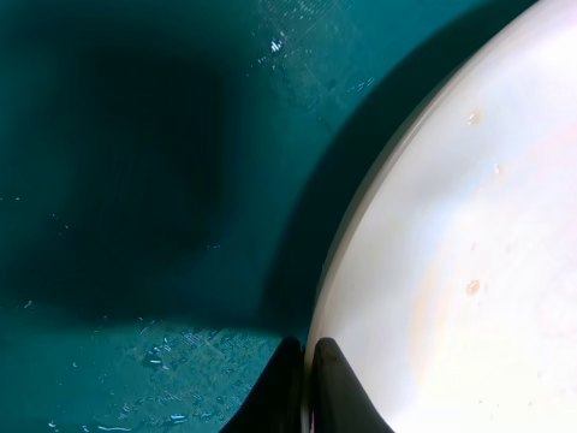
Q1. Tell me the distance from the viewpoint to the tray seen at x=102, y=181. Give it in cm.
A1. 8.3 cm

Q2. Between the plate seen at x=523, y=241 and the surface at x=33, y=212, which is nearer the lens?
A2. The surface at x=33, y=212

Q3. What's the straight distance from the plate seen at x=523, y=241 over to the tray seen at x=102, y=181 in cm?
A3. 10.7 cm

